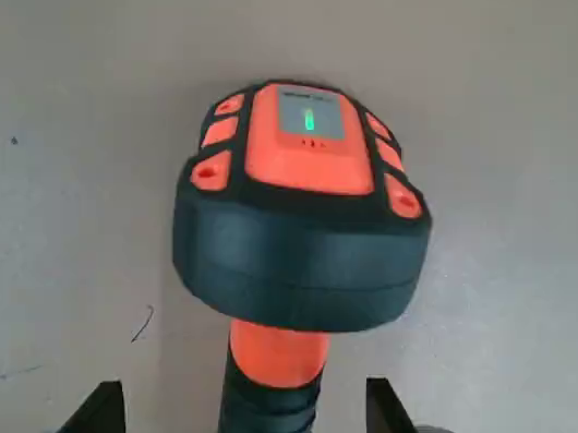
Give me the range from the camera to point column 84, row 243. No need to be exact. 0.18 m.
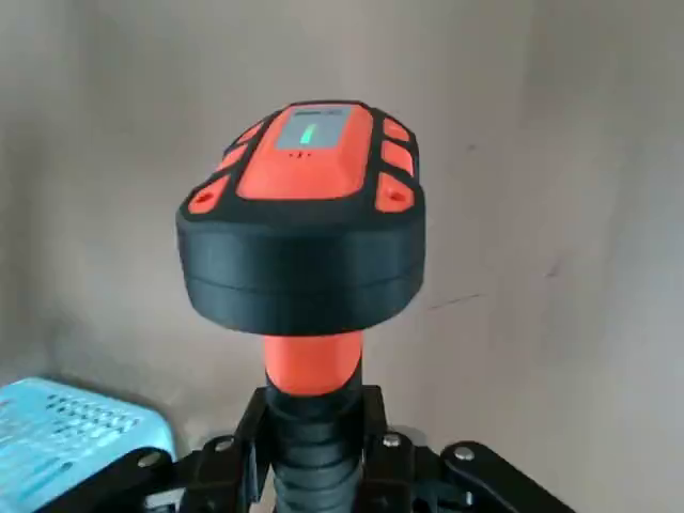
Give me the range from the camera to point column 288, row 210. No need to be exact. 0.10 m.
